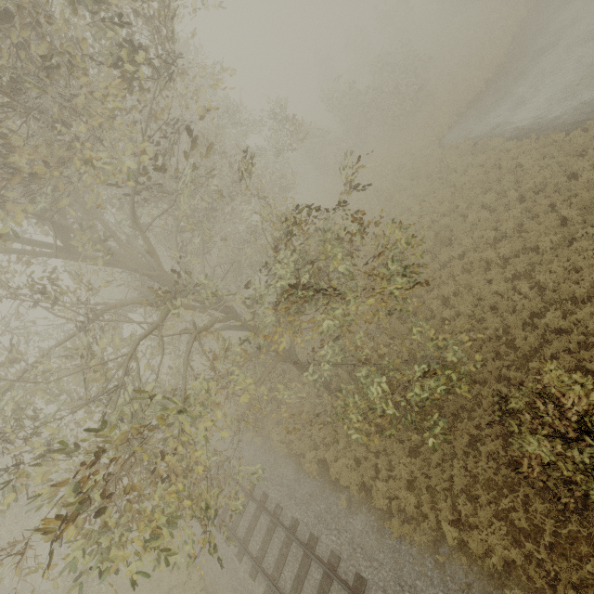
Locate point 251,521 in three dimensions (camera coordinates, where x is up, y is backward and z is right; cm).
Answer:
(-947, -1255, -190)

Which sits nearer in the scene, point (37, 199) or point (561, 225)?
point (37, 199)

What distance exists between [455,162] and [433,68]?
1823cm

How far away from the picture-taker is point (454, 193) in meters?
16.8

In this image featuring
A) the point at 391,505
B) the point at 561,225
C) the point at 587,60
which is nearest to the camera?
the point at 391,505

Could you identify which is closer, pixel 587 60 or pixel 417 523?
pixel 417 523

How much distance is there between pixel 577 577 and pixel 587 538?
0.87 meters

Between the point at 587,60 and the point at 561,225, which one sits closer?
the point at 561,225

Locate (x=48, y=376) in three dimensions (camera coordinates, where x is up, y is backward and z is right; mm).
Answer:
(-1736, -6496, -5430)

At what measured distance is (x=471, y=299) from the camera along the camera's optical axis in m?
12.0

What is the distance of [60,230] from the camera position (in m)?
8.05

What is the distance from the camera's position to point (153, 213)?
10945 mm

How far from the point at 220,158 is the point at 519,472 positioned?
14.6 m

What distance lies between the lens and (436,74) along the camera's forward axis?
26.5 meters

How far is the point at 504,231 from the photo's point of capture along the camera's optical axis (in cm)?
1288

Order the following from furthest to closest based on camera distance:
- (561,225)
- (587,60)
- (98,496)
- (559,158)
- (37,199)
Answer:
(587,60)
(559,158)
(561,225)
(37,199)
(98,496)

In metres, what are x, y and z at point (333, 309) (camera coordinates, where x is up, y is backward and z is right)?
(-0.32, -7.66, 0.95)

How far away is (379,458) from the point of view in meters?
11.2

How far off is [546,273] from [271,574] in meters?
14.7

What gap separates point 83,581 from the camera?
1412 cm

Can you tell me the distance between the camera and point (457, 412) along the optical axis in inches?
406

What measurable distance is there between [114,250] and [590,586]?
1507cm

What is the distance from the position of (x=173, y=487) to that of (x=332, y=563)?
306 inches
